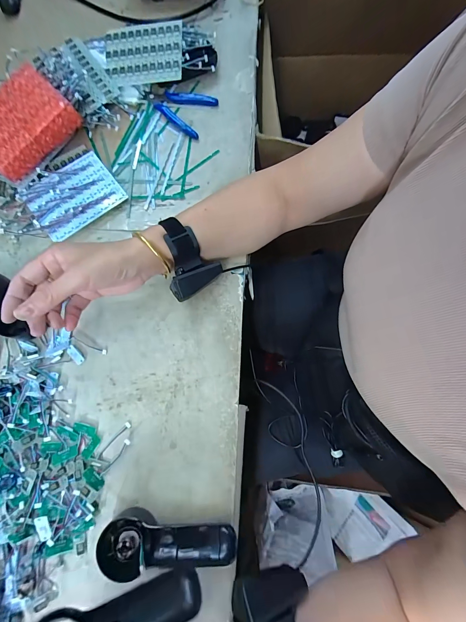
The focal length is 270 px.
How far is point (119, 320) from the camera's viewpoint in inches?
15.21

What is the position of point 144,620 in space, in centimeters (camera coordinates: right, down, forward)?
(-8.0, 27.8, 24.5)

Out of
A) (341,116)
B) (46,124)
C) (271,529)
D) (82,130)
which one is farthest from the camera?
(341,116)

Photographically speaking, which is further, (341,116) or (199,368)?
(341,116)

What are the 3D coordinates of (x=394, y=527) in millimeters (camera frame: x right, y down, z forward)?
(393, 527, 664)

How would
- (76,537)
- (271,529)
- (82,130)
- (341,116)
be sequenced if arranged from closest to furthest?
(76,537)
(82,130)
(271,529)
(341,116)

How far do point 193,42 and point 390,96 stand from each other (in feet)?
1.20

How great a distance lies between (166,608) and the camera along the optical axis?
0.834 ft

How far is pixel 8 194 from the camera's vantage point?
1.389 ft

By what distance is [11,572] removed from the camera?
0.31m

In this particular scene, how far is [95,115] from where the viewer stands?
0.43 metres

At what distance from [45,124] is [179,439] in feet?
1.57

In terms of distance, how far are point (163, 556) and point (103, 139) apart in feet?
1.93

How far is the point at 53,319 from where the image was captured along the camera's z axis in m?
0.30

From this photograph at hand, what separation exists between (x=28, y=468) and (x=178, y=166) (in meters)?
0.47

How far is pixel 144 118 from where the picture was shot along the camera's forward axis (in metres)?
0.45

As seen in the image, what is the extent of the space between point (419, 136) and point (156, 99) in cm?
41.6

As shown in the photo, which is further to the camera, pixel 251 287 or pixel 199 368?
pixel 251 287

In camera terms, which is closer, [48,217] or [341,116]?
[48,217]

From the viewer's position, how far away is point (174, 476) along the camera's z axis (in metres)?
0.34

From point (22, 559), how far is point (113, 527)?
0.396 feet

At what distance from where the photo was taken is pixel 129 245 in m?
0.30

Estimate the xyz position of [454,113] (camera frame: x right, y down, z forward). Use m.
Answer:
(0.158, -0.141, 0.195)
